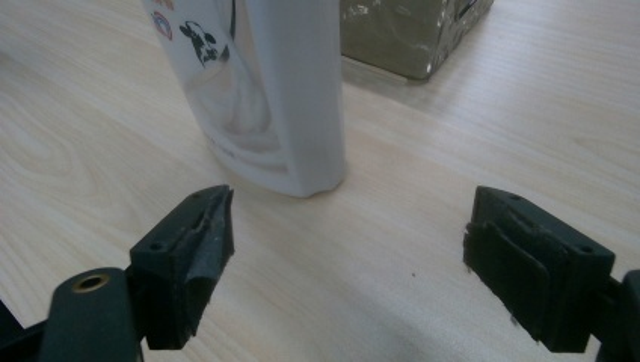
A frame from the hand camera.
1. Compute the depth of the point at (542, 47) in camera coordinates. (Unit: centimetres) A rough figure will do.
about 26 centimetres
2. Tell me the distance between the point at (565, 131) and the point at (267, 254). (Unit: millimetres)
about 195 millimetres
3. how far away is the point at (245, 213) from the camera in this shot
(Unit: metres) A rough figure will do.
about 0.18 metres
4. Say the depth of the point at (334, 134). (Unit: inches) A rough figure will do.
about 6 inches
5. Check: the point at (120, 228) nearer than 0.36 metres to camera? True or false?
true
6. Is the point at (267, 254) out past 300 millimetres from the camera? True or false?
false
